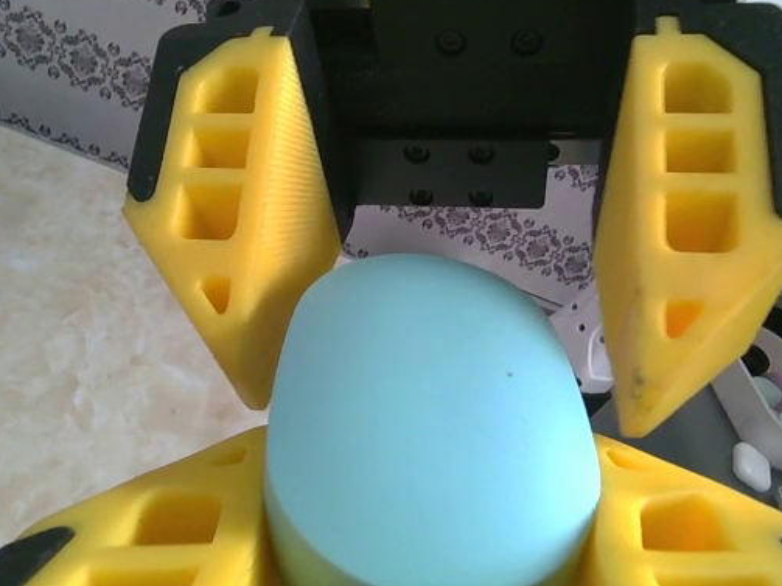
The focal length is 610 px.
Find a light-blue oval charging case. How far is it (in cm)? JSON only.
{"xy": [432, 468], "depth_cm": 6.6}
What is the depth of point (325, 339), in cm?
8.0
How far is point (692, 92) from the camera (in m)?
0.104
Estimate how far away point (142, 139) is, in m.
0.109
